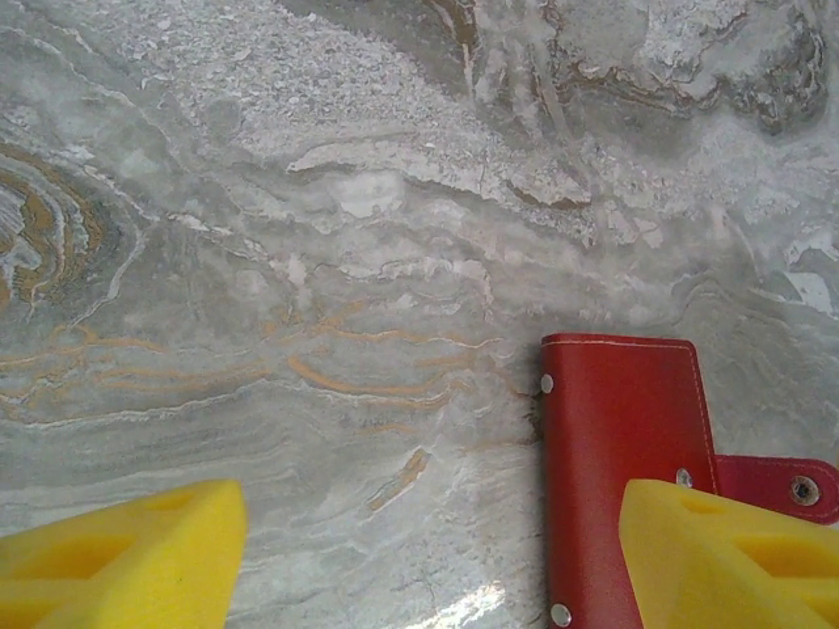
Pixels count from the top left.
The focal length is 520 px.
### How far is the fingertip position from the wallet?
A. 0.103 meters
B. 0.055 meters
A

